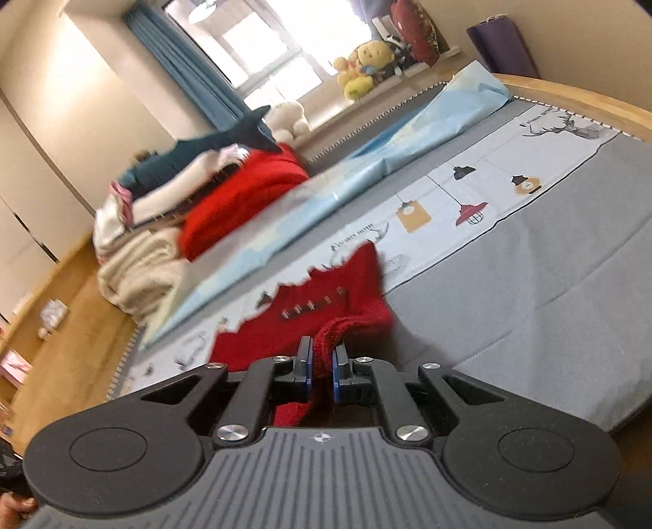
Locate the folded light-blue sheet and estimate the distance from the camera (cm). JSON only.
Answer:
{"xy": [367, 171], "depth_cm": 87.8}

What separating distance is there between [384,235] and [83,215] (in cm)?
191.8

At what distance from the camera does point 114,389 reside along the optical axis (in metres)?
1.148

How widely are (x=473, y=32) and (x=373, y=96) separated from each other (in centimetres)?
59.8

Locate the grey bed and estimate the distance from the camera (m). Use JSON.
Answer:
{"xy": [530, 305], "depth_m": 0.339}

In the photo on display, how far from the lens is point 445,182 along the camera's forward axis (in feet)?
2.155

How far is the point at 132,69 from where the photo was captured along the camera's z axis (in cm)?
125.7

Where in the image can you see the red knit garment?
(326,301)

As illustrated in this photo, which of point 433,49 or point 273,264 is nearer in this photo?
point 273,264

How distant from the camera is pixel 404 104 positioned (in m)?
1.262

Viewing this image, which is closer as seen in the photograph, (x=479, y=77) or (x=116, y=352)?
(x=479, y=77)

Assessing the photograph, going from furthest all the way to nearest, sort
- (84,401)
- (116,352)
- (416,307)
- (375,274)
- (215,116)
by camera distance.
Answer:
(215,116) → (116,352) → (84,401) → (375,274) → (416,307)

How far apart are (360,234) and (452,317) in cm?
37.5

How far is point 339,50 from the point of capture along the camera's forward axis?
5.936 ft

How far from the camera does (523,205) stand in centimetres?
45.3

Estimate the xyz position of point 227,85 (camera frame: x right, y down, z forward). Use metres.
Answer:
(-0.661, -1.321, 1.789)

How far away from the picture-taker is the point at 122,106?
1246 mm

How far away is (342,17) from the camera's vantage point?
1.627m

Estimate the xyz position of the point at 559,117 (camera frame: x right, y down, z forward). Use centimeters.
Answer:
(58.8, -38.5, 51.0)

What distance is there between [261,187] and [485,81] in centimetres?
84.6
